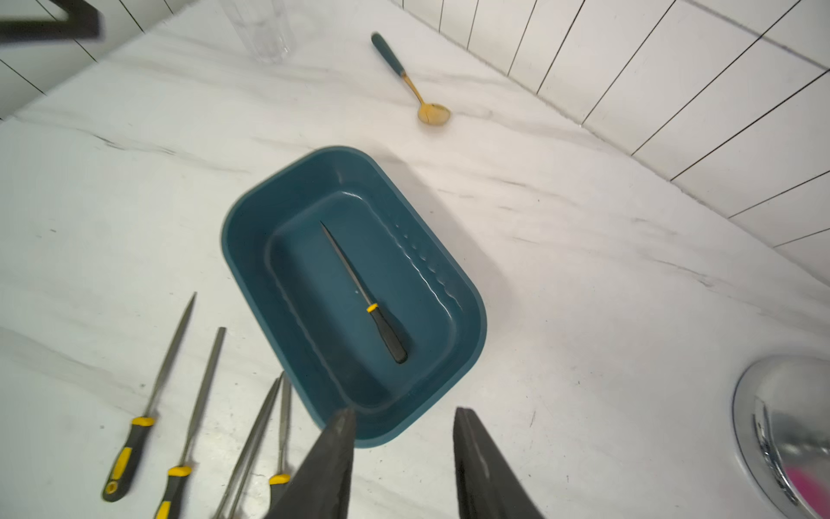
The in-plane displacement between the gripper axis and the spoon at x=433, y=114 amounts to 0.033 metres to the right and 0.076 metres up.
